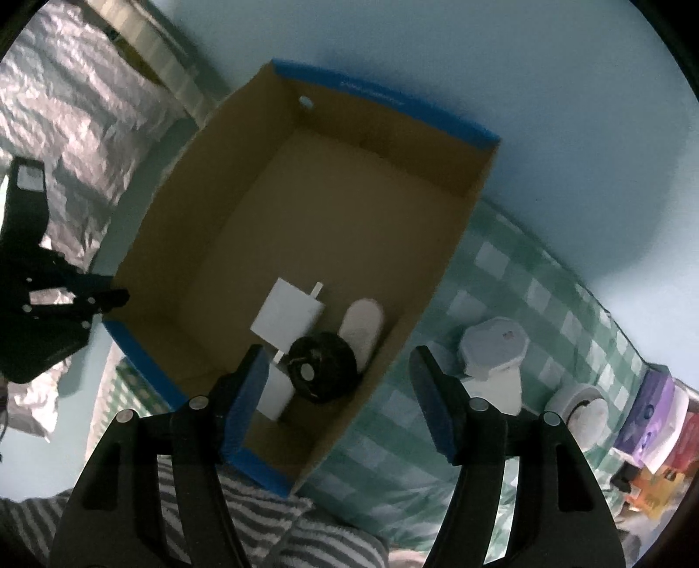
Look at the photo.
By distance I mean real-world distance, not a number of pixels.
Straight-line distance, the spot at (403, 209) to the spot at (161, 229): 9.6 inches.
In camera coordinates, the spot at (403, 209) has a depth of 10.7 inches.
The spot at (257, 84) lies at roughly 8.1 inches from the camera.
